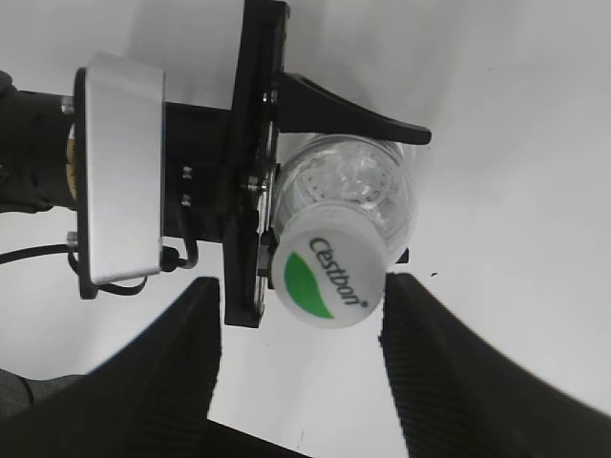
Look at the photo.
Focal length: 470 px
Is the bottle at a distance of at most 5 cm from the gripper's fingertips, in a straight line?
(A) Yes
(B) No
(A) Yes
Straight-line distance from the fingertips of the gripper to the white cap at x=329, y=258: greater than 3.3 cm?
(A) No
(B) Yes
(A) No
